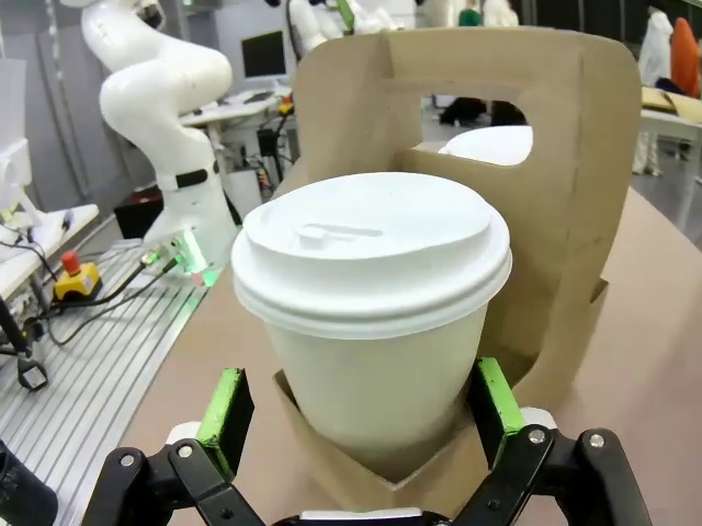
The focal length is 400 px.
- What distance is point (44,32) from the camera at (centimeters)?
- It's 250.5 centimeters away.
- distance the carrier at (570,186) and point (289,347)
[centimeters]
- That's roughly 10.4 centimeters.
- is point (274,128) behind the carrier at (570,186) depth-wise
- yes
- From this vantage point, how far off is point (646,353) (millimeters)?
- It's 261 millimeters away.
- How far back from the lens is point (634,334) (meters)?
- It's about 0.282 meters away.
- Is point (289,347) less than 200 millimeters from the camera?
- yes
